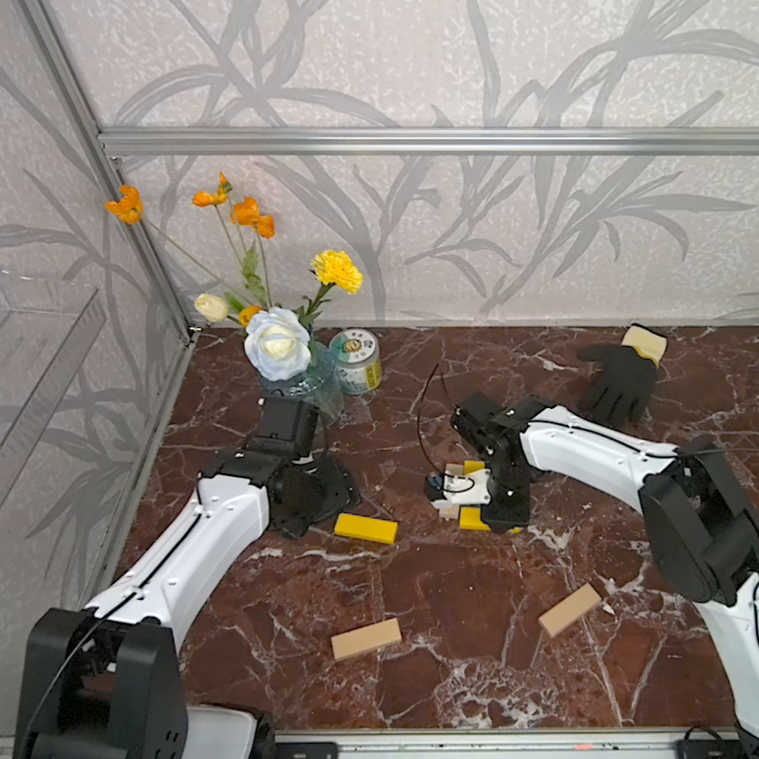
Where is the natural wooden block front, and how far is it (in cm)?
(385, 632), 85.8 cm
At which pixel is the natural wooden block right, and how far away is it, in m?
(559, 617), 0.875 m
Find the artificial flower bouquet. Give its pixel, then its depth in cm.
(279, 346), 75.6 cm
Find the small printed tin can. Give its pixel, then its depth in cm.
(355, 354), 107.6 cm
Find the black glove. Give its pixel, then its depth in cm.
(621, 378), 115.7 cm
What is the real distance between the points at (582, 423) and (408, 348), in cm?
57.0
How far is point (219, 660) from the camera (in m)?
0.842
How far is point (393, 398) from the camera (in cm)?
112.6
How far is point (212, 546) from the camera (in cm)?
52.4
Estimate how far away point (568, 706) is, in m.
0.806
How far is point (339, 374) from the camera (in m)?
1.091
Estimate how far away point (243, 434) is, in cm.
107.8
